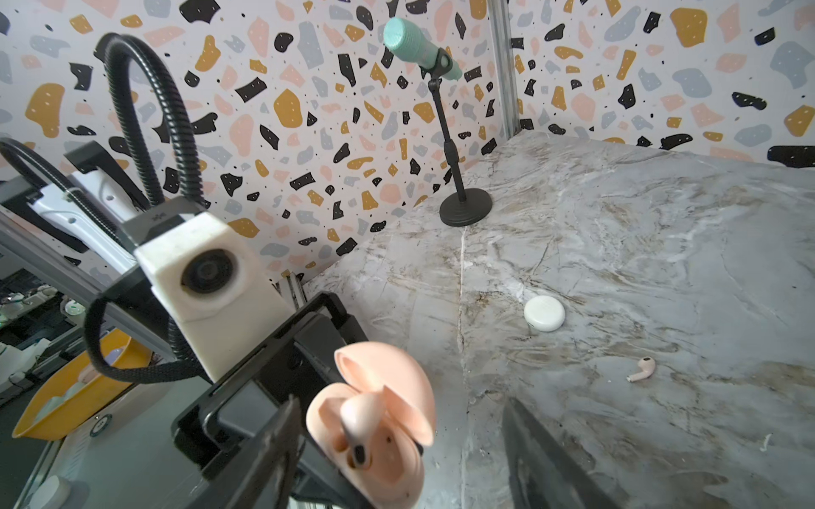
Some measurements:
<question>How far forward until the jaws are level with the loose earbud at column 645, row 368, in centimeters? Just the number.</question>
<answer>15.6</answer>
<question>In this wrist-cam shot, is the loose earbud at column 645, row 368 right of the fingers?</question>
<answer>Yep</answer>
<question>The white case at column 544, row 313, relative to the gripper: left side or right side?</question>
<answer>right</answer>
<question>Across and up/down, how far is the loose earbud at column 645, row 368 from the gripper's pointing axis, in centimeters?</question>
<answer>26.5 to the right; 15.5 down</answer>
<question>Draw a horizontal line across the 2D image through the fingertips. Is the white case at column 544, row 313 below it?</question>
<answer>Nope</answer>
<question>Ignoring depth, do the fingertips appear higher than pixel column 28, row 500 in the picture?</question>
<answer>Yep</answer>
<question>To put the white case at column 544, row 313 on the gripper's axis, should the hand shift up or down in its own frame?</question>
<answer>down</answer>
